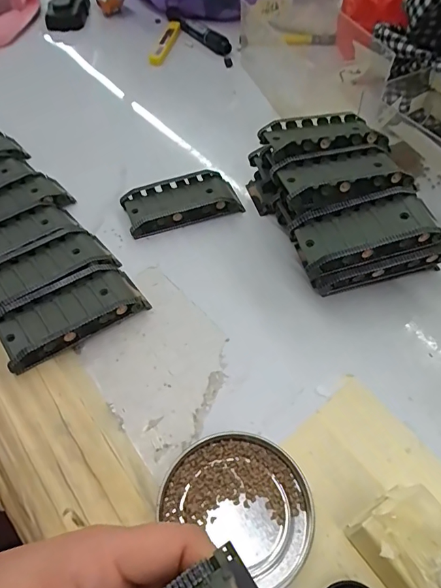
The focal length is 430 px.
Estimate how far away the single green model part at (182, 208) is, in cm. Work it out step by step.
Edge pixels: (128, 215), (233, 188)
Actual size across the line of sight: about 9.3 cm
Size in pixels = sqrt((233 - 128)^2 + (215 - 188)^2) = 108 px
Distance from the camera = focal length * actual size / size in pixels = 430 * 9.3 / 108 = 37.0 cm
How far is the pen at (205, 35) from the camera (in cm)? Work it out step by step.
Edge pixels: (181, 18), (230, 52)
Actual size across the line of sight: about 7.7 cm
Size in pixels = sqrt((230 - 181)^2 + (52 - 18)^2) = 60 px
Distance from the camera = focal length * actual size / size in pixels = 430 * 7.7 / 60 = 55.2 cm
